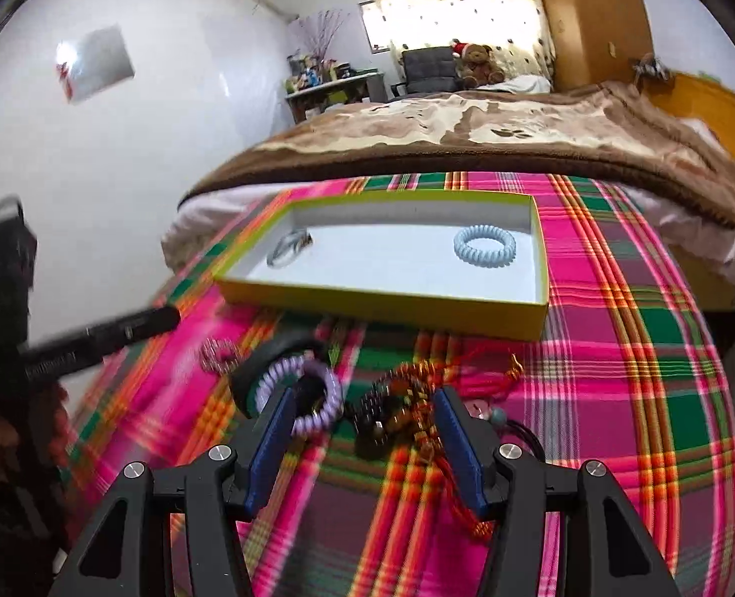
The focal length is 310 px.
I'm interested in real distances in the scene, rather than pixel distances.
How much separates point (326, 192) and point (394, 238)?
190 mm

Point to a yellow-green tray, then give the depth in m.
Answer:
(384, 305), 0.198 m

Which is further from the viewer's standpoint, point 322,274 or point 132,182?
point 132,182

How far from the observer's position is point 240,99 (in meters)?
1.646

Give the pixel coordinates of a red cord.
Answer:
[494, 375]

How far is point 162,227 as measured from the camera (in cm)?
127.7

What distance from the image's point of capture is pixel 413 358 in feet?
0.613

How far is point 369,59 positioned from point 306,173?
2.296 meters

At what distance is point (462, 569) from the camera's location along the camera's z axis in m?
0.090

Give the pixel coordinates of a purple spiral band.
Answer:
(315, 395)

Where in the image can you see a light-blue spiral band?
[484, 246]

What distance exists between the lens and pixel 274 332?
0.766ft

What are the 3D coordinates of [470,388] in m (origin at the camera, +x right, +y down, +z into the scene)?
(0.058, 0.049, 0.159)

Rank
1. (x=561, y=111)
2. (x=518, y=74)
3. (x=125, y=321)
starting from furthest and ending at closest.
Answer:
(x=518, y=74), (x=561, y=111), (x=125, y=321)

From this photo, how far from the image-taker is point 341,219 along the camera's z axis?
13.41 inches

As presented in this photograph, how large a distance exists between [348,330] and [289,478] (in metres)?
0.109

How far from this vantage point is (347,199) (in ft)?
1.082

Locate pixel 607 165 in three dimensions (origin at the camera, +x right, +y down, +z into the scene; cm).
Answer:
(41.6, -23.8, 37.6)

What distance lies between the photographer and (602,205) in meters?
0.265

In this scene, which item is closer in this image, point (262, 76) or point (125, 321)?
point (125, 321)

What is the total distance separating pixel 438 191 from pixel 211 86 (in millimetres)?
1945
